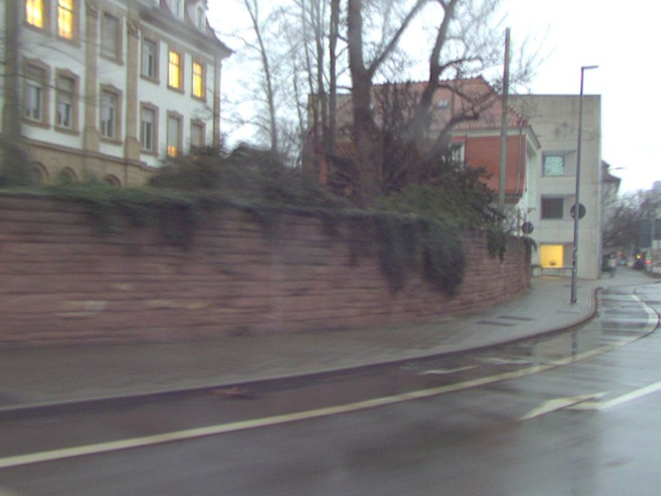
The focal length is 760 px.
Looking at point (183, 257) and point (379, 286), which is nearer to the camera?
point (183, 257)

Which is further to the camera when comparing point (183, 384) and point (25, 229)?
point (25, 229)

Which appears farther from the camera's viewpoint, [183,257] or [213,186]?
[213,186]

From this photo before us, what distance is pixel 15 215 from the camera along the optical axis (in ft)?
37.1

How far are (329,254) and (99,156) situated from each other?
1066 inches

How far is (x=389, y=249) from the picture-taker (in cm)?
1706

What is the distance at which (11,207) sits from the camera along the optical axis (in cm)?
1128

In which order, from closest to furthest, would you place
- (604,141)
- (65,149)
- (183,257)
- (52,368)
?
(52,368) → (183,257) → (65,149) → (604,141)

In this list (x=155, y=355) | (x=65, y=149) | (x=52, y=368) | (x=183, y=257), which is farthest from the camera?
(x=65, y=149)

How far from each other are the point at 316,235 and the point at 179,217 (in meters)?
3.29

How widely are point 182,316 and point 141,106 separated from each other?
3389 cm

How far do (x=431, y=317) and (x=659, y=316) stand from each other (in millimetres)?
8577

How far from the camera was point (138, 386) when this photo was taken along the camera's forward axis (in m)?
8.85

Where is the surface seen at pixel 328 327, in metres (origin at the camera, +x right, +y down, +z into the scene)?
(-0.04, 1.56, 15.64)

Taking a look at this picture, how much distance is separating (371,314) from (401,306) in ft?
4.08

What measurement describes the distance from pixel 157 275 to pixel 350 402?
5.28 meters

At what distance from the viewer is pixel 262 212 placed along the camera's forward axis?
46.2ft

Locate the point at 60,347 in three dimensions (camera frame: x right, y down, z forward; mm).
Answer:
(-4188, 1481, 11473)

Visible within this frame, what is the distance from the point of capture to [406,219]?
57.8 feet

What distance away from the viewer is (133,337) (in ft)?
41.1

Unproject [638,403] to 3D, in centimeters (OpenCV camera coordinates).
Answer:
(349, 170, 891)

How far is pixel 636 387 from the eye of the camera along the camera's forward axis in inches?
396

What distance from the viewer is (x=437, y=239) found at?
1869cm
